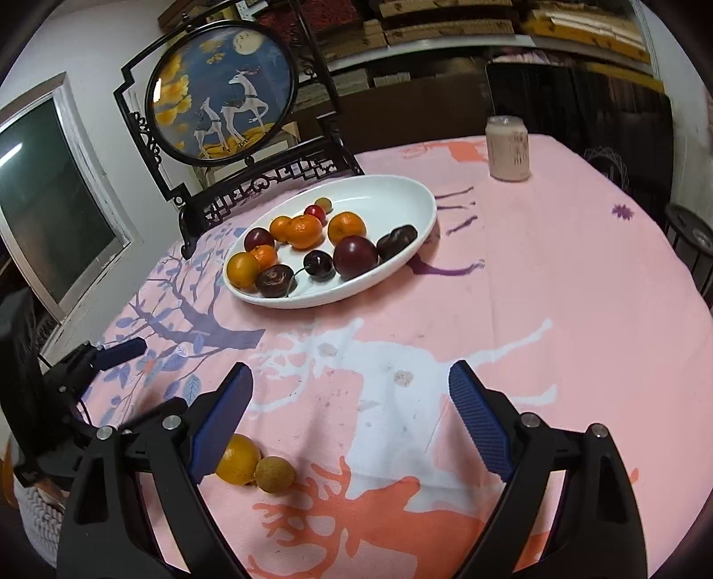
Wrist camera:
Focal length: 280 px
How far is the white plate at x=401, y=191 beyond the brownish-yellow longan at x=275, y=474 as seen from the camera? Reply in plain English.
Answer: Something like 20.2 cm.
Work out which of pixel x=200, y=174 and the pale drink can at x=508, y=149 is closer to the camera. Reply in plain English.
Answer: Closer: the pale drink can at x=508, y=149
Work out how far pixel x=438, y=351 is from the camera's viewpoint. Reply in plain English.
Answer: The depth is 18.3 cm.
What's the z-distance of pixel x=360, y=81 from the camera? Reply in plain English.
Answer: 92.6 cm or so.
